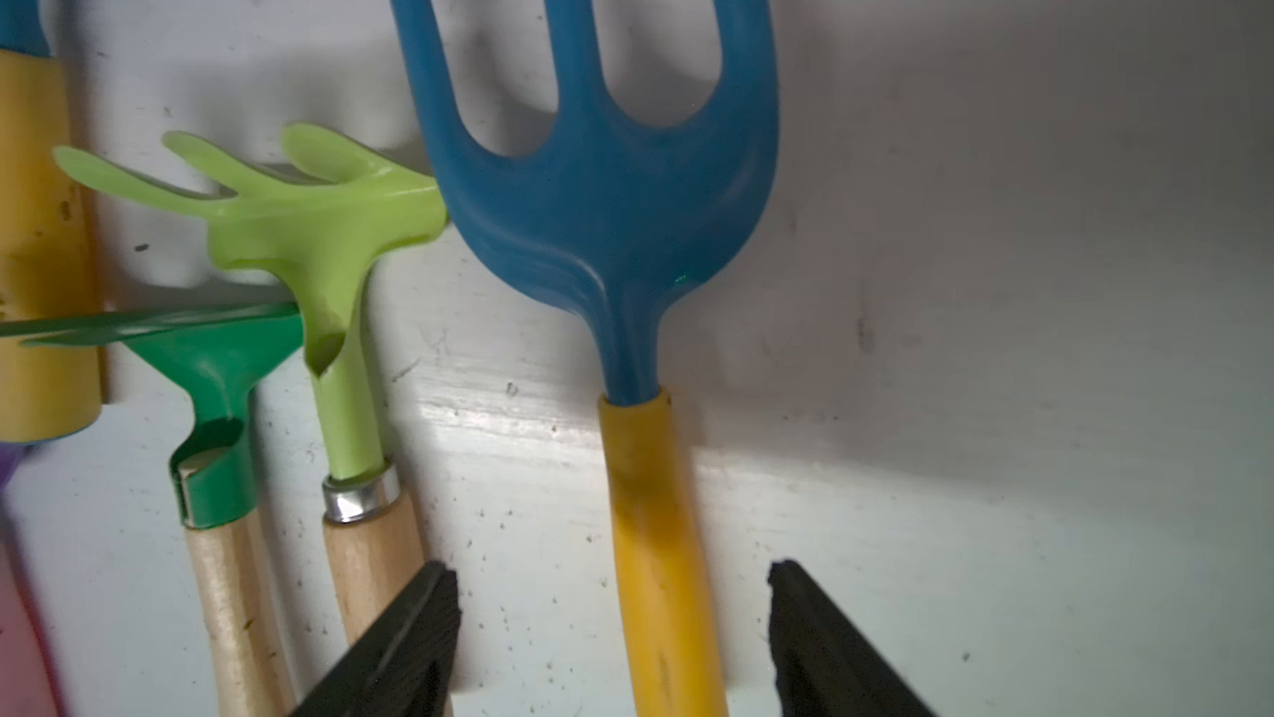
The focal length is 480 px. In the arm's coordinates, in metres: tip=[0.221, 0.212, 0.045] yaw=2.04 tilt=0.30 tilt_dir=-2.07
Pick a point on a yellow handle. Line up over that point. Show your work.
Yellow handle: at (659, 556)
Going straight down, the gripper lands at: (618, 525)
Offset right in the image: about 0.010 m
Offset up in the image: about -0.007 m
Image right, in the arm's axes = (cos(yaw), sin(yaw)) = (cos(2.04), sin(2.04)) = (-0.452, 0.892)
Image up, in the arm's axes = (-sin(yaw), cos(yaw)) = (-0.892, -0.452)
Move = offset right * image right + offset up * image up = 0.010 * (-0.452, 0.892) + (-0.007) * (-0.892, -0.452) = (0.002, 0.012) m
Goal = tip + move = (0.221, 0.212) + (0.002, 0.012) = (0.223, 0.224) m
Length of the move = sqrt(0.002^2 + 0.012^2) = 0.012 m
Lined up before the move (within 0.02 m)? 0.012 < 0.02, so yes
